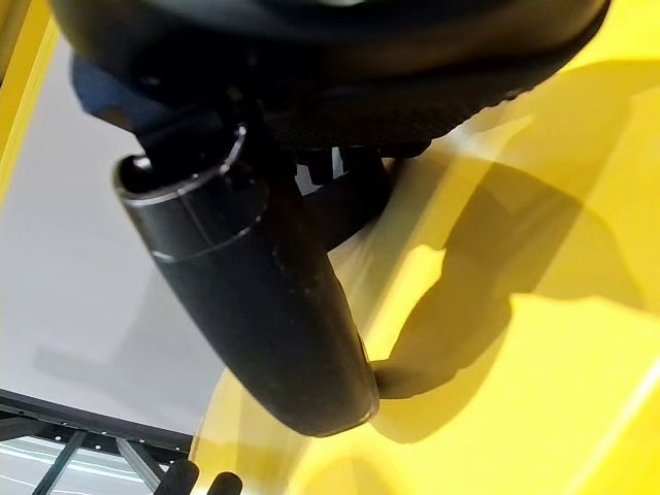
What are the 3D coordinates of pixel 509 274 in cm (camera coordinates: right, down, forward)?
(5.4, 0.5, 9.4)

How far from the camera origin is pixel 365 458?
0.11 metres

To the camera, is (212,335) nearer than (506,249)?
Yes

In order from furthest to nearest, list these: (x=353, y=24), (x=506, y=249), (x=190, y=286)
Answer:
(x=506, y=249) → (x=190, y=286) → (x=353, y=24)

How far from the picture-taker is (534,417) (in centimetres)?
7.4

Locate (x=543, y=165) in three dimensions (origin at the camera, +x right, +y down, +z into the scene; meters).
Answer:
(0.066, -0.028, 0.097)

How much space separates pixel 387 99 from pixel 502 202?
6.9cm

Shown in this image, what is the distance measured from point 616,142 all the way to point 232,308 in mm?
106

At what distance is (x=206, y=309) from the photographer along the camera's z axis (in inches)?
2.59

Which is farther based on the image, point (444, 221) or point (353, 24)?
point (444, 221)

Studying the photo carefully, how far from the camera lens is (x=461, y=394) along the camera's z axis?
91 mm

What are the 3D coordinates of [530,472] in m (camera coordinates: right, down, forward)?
(0.047, 0.050, 0.073)

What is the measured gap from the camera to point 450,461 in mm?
87

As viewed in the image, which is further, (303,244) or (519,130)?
(519,130)

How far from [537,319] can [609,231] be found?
0.090ft

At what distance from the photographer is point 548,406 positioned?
0.238ft

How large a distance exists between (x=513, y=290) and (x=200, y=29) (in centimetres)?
9.5

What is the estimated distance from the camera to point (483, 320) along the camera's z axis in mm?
95

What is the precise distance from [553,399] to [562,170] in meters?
0.06

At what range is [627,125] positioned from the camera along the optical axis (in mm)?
81

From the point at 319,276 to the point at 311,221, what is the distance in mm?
13

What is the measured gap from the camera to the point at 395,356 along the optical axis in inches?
4.62

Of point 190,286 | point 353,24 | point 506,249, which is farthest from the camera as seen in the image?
point 506,249
